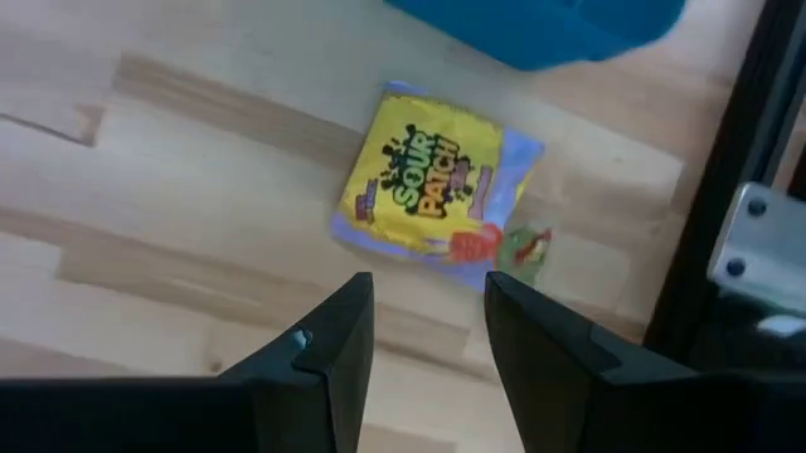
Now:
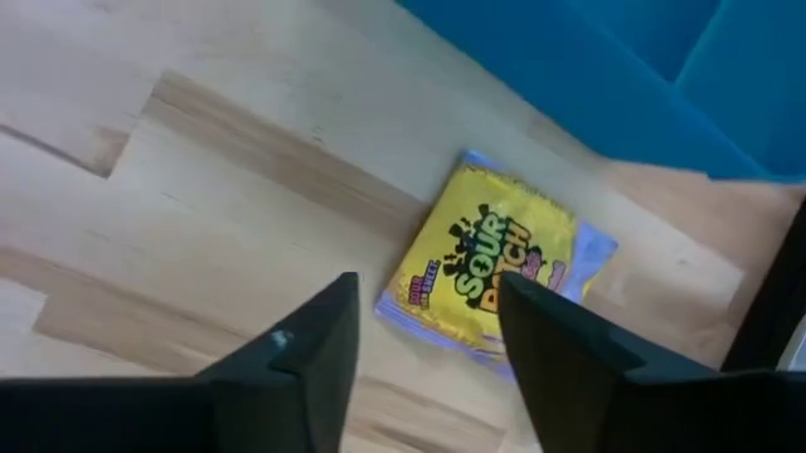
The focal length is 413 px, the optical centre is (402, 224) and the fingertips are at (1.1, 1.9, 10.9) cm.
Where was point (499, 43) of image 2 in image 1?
out of view
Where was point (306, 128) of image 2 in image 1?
[251, 83]
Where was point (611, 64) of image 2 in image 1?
out of view
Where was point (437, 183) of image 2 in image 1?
[369, 114]
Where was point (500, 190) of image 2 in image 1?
[425, 111]
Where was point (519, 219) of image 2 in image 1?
[446, 135]
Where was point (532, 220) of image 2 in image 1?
[458, 134]
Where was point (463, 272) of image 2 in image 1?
[399, 185]
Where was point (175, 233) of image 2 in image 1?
[156, 186]
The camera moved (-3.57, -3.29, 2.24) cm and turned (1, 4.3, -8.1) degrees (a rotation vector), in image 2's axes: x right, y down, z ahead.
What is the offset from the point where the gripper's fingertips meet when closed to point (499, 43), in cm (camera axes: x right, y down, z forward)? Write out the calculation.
In image 1: out of view, so can't triangulate
Estimated depth ≈ 13.6 cm
Right of the camera = (x - centre x) * depth / focal length = (499 - 402) * 13.6 / 413 = 3.2 cm
Down from the camera = (y - centre y) * depth / focal length = (43 - 224) * 13.6 / 413 = -6.0 cm
From the fingertips = (right, down, depth) - fingertips = (3.2, -6.0, 13.6) - (1.1, 1.9, 10.9) = (2.1, -7.9, 2.7) cm
Between the fingers? no
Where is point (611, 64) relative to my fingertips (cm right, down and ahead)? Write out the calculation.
In image 1: out of view, so can't triangulate
Estimated depth ≈ 11.1 cm
Right of the camera = (x - centre x) * depth / focal length = (611 - 402) * 11.1 / 413 = 5.6 cm
Down from the camera = (y - centre y) * depth / focal length = (64 - 224) * 11.1 / 413 = -4.3 cm
From the fingertips = (right, down, depth) - fingertips = (5.6, -4.3, 11.1) - (1.1, 1.9, 10.9) = (4.5, -6.2, 0.2) cm
Between the fingers? no
